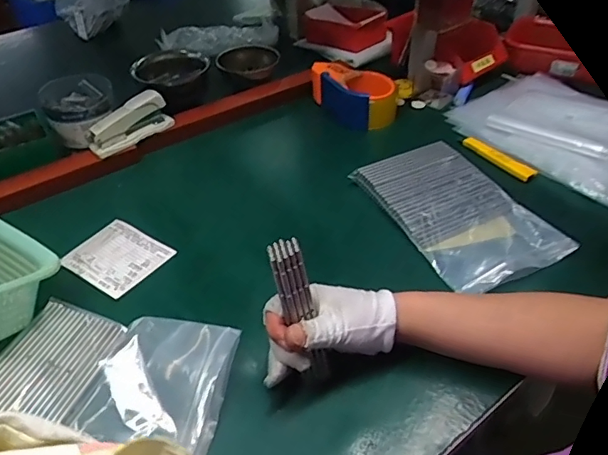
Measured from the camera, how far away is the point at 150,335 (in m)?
0.473

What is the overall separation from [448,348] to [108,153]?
1.715 feet

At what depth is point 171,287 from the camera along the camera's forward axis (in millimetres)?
569

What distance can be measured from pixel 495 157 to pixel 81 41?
905 mm

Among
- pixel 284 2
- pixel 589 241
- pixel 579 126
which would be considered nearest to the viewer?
pixel 589 241

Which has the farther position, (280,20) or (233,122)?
(280,20)

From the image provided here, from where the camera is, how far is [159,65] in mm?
871

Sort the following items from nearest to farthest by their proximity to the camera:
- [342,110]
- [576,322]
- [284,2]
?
[576,322] → [342,110] → [284,2]

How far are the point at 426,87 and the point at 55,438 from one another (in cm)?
70.2

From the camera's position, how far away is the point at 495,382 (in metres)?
0.452

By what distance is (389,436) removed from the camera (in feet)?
1.388

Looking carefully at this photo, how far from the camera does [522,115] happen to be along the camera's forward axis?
0.722 meters

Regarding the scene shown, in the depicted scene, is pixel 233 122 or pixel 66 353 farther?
pixel 233 122

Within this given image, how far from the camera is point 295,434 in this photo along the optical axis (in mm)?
445

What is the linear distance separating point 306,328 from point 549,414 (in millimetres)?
332

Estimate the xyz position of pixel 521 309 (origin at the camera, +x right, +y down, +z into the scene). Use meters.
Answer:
(0.187, 0.071, 0.439)

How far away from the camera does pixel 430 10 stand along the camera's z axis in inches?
29.43

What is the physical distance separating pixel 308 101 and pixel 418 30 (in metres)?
0.199

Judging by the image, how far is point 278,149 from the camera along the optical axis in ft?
2.612

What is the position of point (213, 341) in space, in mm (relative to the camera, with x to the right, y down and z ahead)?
(-82, 103, 461)

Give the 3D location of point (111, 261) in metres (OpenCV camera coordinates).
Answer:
(-0.223, 0.040, 0.592)

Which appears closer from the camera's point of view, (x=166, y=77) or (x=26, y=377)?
(x=26, y=377)

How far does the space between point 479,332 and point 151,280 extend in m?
0.349
